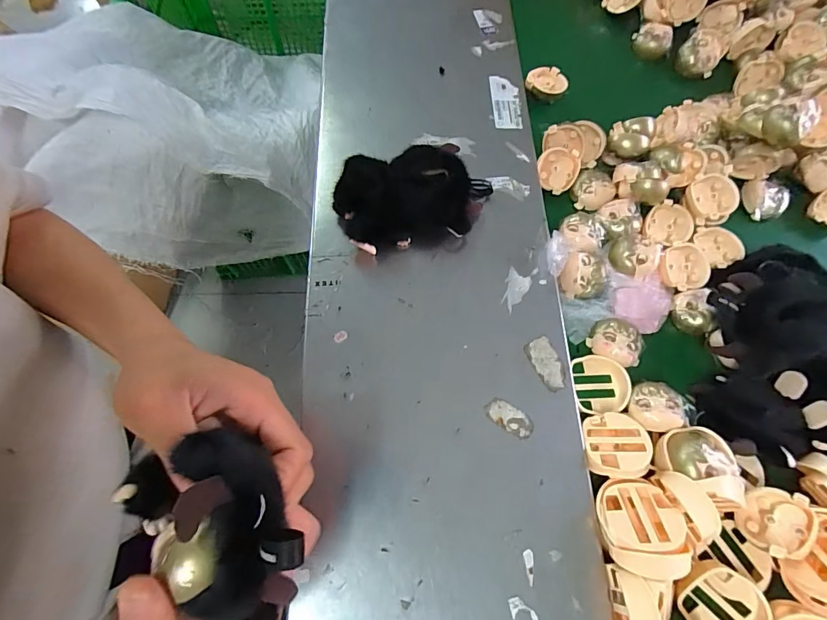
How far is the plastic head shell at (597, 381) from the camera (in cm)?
38.6
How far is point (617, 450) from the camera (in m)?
0.344
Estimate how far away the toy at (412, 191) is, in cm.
40.4
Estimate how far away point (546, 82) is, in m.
0.503
